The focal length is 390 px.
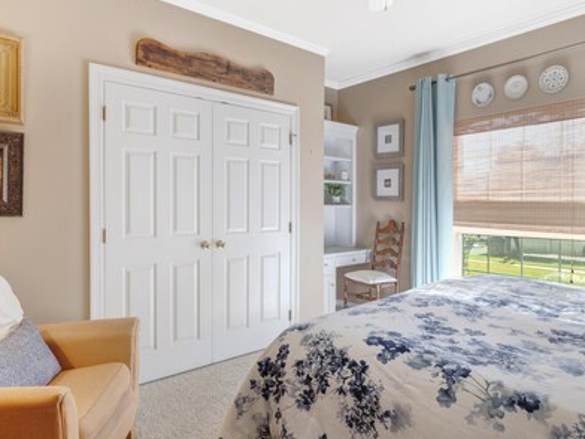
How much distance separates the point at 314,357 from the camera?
4.57 ft

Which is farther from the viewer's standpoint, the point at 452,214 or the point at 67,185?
the point at 452,214

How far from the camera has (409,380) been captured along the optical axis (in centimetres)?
114

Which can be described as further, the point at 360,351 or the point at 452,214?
the point at 452,214

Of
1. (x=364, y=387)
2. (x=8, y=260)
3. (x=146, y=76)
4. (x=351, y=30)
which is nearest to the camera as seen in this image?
(x=364, y=387)

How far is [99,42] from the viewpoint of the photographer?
8.45ft

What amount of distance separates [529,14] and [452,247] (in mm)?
2058

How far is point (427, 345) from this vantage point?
129cm

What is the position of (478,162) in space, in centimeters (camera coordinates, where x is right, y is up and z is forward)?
(174, 54, 348)

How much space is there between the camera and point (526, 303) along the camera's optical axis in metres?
1.79

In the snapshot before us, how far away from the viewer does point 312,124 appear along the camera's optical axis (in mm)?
3677

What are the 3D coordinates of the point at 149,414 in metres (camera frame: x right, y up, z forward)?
(-0.83, -1.15, 2.36)

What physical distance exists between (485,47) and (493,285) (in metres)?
2.39

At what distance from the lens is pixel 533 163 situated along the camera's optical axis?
312 centimetres

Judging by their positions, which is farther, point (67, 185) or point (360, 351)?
point (67, 185)

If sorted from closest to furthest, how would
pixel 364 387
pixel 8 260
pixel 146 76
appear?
pixel 364 387 < pixel 8 260 < pixel 146 76

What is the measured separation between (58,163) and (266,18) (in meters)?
1.90

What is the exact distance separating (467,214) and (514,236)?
44 centimetres

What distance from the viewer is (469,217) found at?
355 centimetres

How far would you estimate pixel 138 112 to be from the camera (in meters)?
2.71

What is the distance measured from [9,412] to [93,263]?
1.43 metres

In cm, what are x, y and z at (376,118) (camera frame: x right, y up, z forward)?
(98, 116, 435)

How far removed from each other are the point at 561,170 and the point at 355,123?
229cm
